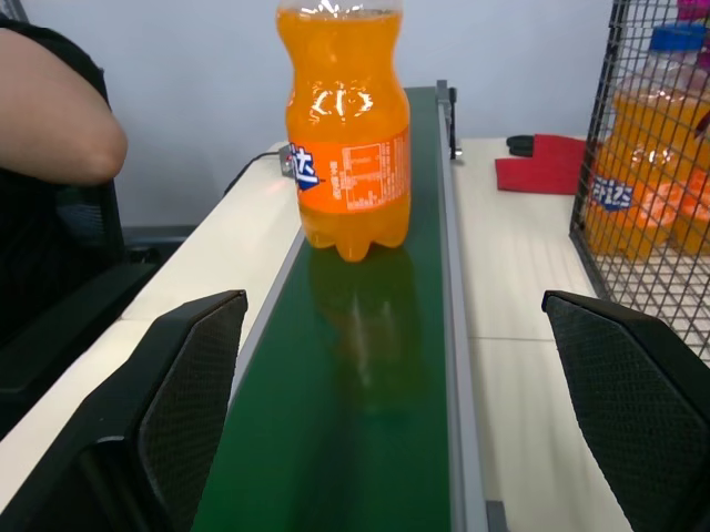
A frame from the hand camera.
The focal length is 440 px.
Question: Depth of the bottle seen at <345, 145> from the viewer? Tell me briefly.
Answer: The z-distance from the camera to the bottle seen at <345, 145> is 21.6 cm.

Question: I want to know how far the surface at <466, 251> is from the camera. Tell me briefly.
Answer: From where the picture was taken, the surface at <466, 251> is about 37.2 cm away.

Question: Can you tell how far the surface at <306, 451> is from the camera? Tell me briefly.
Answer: In this image, the depth of the surface at <306, 451> is roughly 14.4 cm.

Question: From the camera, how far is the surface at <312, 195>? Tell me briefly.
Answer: From where the picture was taken, the surface at <312, 195> is about 23.4 cm away.

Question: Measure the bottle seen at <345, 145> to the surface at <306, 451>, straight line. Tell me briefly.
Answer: The 3D distance between the bottle seen at <345, 145> and the surface at <306, 451> comes to 14.1 cm.

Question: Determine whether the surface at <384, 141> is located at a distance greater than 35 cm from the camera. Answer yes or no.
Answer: No.

